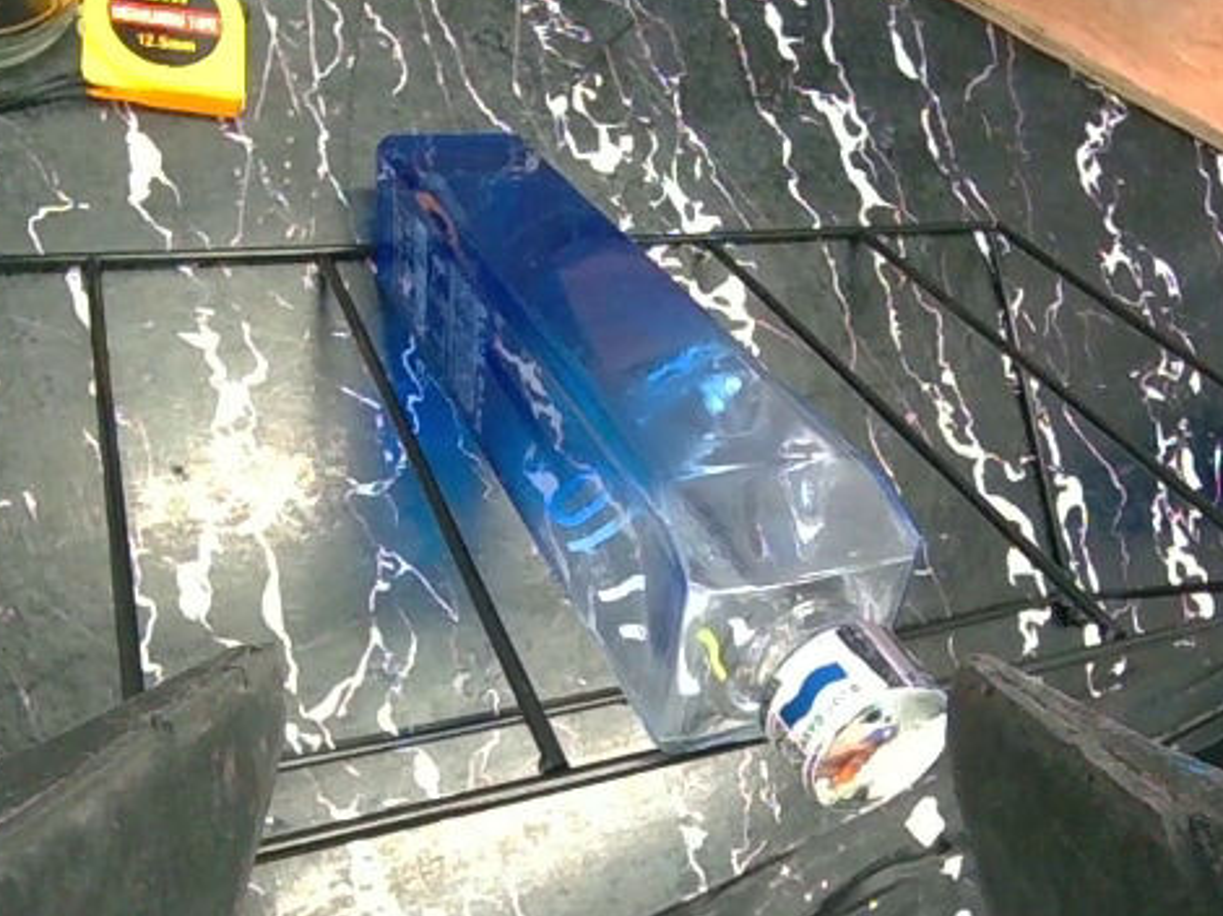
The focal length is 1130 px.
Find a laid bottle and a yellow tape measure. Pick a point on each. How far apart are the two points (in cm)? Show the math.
Laid bottle: at (719, 529), depth ≈ 24.1 cm
Yellow tape measure: at (162, 9), depth ≈ 41.3 cm
Difference in the image plane ≈ 27.2 cm
Depth difference = 41.3 − 24.1 = 17.2 cm
Straight-line distance = √(difference in the image plane² + depth difference²) = √(27.2² + 17.2²) = 32.2 cm
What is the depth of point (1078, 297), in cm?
59.6
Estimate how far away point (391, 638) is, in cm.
43.9
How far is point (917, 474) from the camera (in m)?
0.54
